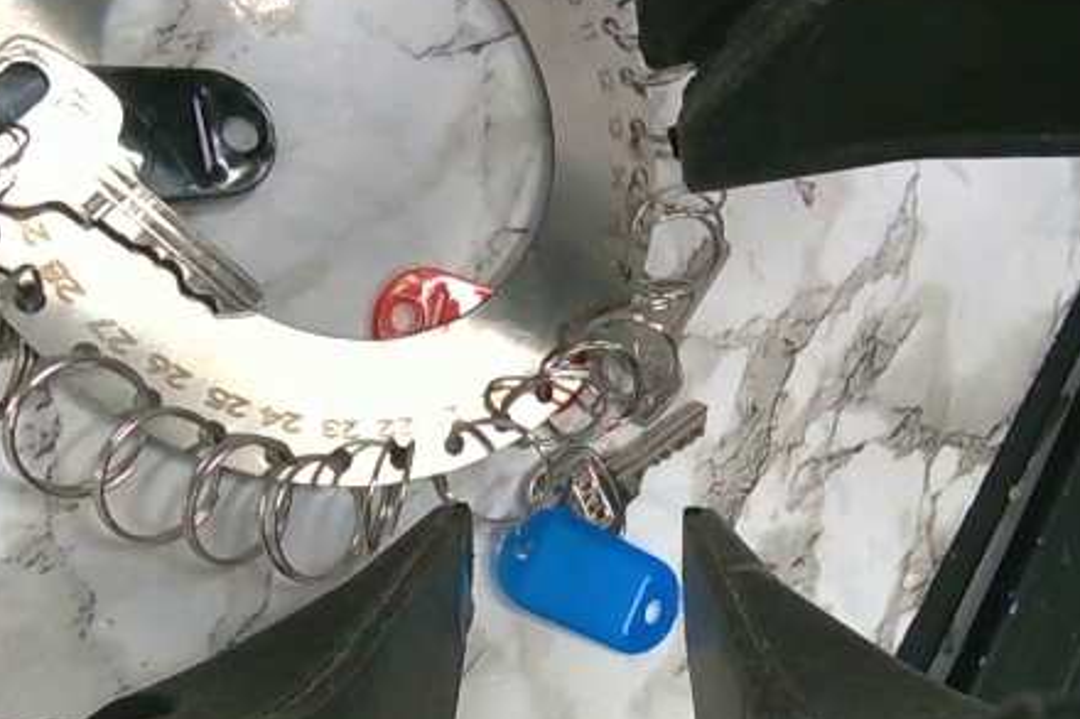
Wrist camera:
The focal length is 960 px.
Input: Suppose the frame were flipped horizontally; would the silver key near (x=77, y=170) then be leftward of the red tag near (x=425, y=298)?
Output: no
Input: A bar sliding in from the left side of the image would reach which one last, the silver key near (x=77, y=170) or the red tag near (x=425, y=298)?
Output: the red tag
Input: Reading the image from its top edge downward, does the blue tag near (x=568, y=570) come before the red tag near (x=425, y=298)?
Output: no
